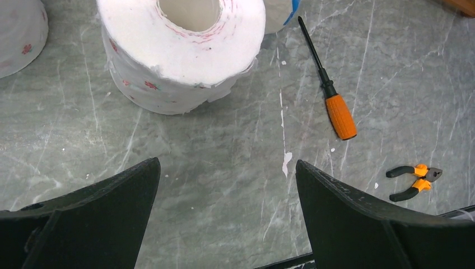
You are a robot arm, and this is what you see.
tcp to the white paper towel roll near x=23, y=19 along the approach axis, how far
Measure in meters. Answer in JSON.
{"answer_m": 0.092}
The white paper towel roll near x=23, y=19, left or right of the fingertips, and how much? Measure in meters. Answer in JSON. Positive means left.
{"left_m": 0.149}
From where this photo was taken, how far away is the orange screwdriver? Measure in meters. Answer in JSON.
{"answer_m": 0.333}
